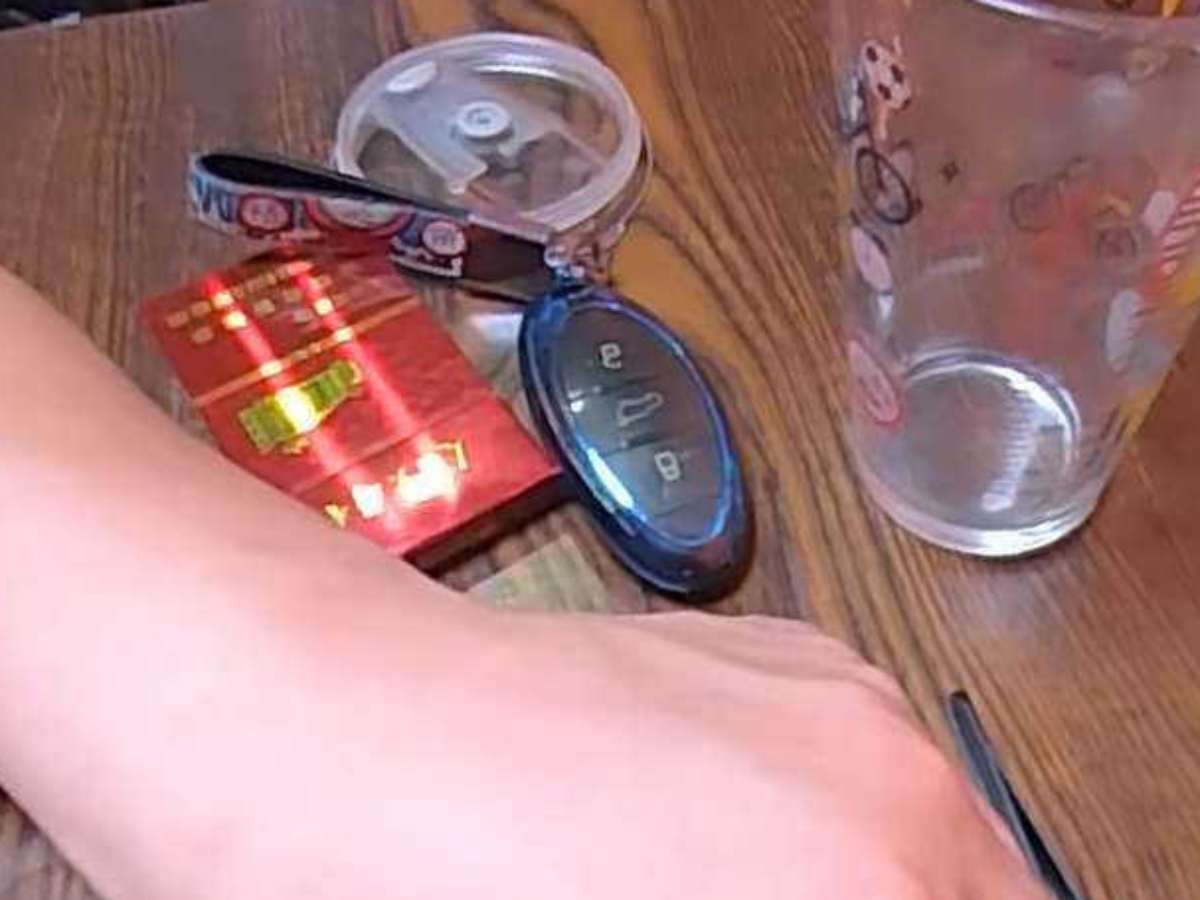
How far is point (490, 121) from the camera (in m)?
0.350
